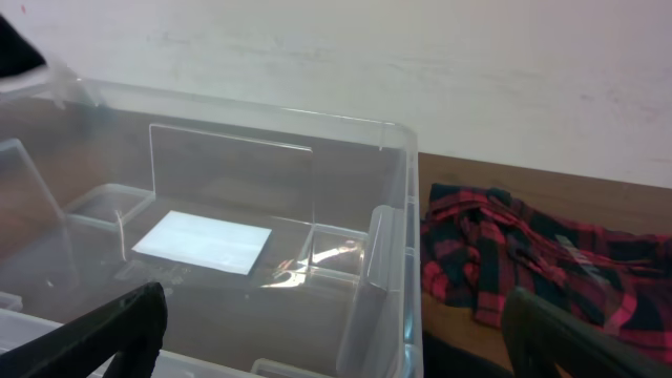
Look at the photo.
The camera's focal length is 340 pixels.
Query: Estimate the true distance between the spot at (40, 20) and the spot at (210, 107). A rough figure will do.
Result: roughly 506 millimeters
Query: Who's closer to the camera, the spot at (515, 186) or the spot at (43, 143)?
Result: the spot at (43, 143)
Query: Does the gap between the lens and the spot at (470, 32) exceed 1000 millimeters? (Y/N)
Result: N
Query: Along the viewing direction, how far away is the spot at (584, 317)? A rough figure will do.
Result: roughly 274 millimeters
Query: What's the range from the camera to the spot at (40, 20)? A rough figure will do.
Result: roughly 599 millimeters
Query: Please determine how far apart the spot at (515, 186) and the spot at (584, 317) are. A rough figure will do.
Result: roughly 288 millimeters
